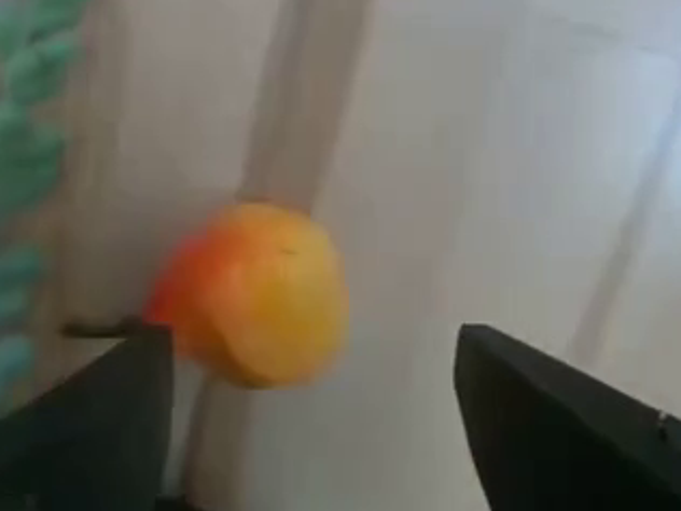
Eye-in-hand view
> camera to pixel x=16, y=238 distance pls
A: 12cm
B: 3cm
C: 8cm
D: 5cm
A
> Calculate the distance from pixel x=352, y=281 to pixel x=16, y=238.
A: 7cm
B: 14cm
A
> Depth of pixel x=451, y=48 from the viewer?
A: 28cm
B: 13cm
C: 61cm
D: 6cm
B
> Does the gap between the lens and pixel x=492, y=115 exceed 8cm?
A: No
B: Yes
B
> How far away does pixel x=352, y=281 sit from the point where this was shot?
A: 26cm
B: 90cm
C: 49cm
D: 14cm
D
> What distance is there between pixel x=434, y=212 and pixel x=322, y=65?
A: 2cm
B: 4cm
B
> How far is pixel x=434, y=212 from me, looking through this camera?
A: 14cm
B: 9cm
C: 6cm
D: 4cm
A
